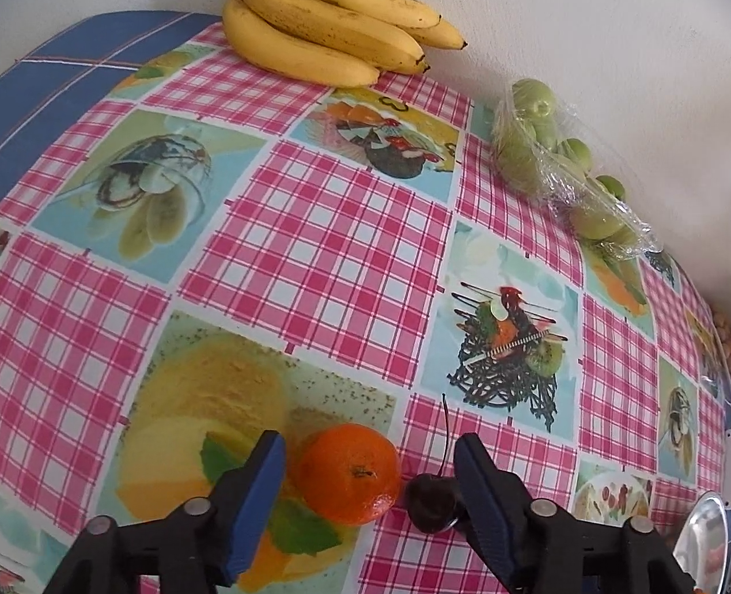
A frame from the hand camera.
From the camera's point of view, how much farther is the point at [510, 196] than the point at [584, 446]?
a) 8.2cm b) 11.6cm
a) 8.2cm

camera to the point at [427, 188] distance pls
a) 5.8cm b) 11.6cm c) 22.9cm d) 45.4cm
c) 22.9cm

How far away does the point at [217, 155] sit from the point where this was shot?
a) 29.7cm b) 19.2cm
b) 19.2cm

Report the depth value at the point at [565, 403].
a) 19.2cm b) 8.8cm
a) 19.2cm

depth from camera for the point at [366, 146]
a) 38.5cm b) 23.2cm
b) 23.2cm

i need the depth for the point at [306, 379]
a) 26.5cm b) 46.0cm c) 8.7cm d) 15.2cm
d) 15.2cm

